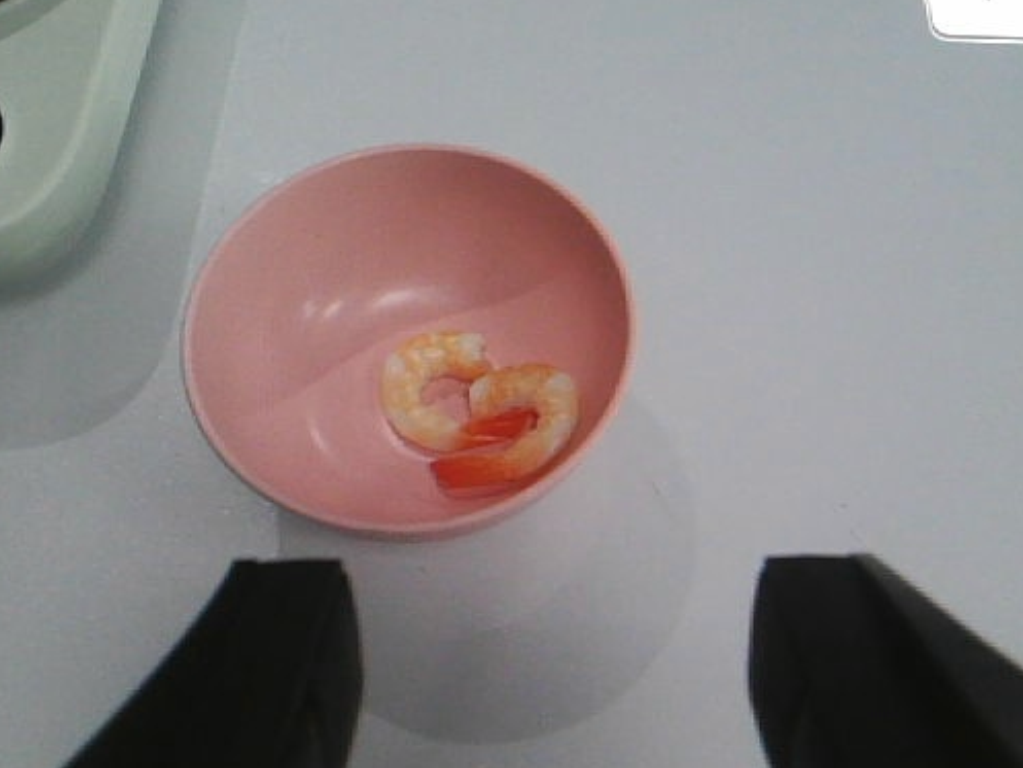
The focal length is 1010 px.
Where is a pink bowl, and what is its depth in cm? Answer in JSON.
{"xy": [387, 243], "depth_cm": 35.1}
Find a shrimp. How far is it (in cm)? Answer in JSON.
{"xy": [534, 394], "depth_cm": 33.5}
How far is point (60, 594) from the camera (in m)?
0.32
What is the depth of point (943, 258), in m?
0.39
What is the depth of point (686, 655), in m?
0.32
